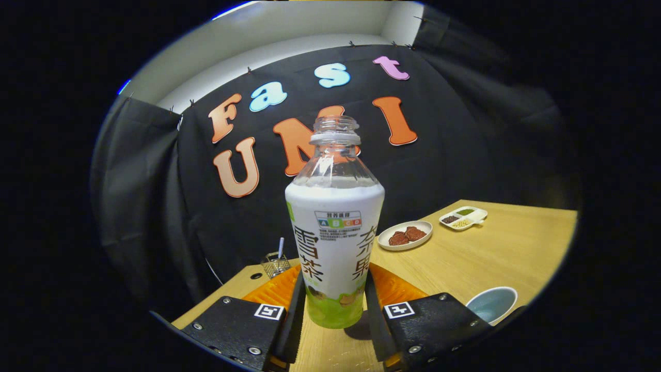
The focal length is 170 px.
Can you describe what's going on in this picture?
A fisheye view shows a gripper with black and orange jaws on either side of a drink bottle with a white and green label. Around it is a light wooden table with a few dishes, some holding food, and a small wire basket. Behind the table, a black cloth backdrop carries colourful letters spelling "Fast UMI".
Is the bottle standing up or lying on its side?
The bottle is standing upright.
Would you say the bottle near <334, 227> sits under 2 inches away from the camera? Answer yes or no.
No.
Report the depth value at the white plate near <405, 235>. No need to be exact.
20 inches.
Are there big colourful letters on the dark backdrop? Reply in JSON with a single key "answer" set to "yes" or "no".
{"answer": "yes"}
